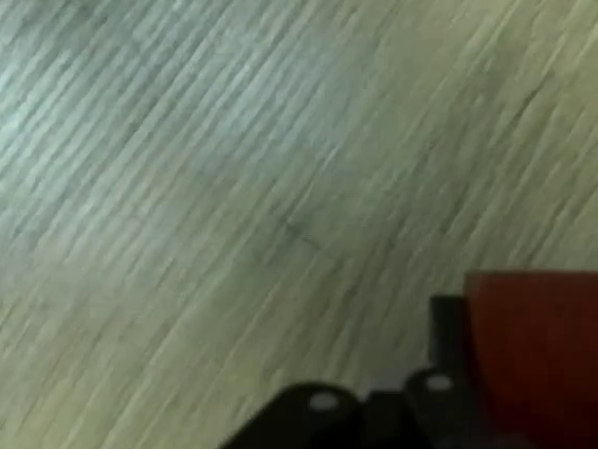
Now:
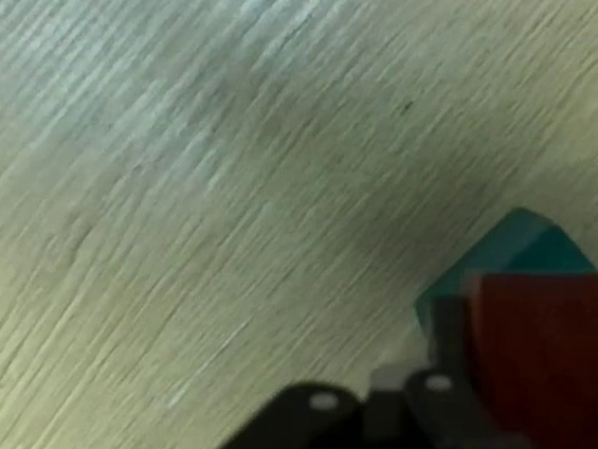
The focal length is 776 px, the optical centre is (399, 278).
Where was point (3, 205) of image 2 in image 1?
[179, 365]
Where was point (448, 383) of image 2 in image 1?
on the gripper
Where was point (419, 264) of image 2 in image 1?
out of view
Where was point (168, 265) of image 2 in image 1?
hidden
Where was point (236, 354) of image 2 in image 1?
out of view
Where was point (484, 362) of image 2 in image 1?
on the gripper
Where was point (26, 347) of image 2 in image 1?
out of view
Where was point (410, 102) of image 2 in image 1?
out of view
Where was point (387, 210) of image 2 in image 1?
out of view
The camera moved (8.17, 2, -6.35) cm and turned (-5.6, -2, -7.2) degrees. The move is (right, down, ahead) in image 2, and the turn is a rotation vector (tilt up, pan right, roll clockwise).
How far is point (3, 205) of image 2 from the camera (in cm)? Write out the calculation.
Same point in image 1: (179, 365)
Lens distortion: small
With the camera's turn undone = (179, 365) rotated by (5.6, 2, 7.2) degrees = (205, 262)
Disparity in x = 205 − 3 = 202 px
Pixels from centre = 205 − 399 = -194 px
Depth = (focal length × move right − pixels from centre × move ahead) / disparity = (776 × 8.17 − (-194) × (-6.35)) / 202 = (6339.92 − 1231.9) / 202 = 5108.02 / 202 = 25.3 cm
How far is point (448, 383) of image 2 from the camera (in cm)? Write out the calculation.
Same point in image 1: it moves with the camera, so can't triangulate
Depth ≈ 12.9 cm
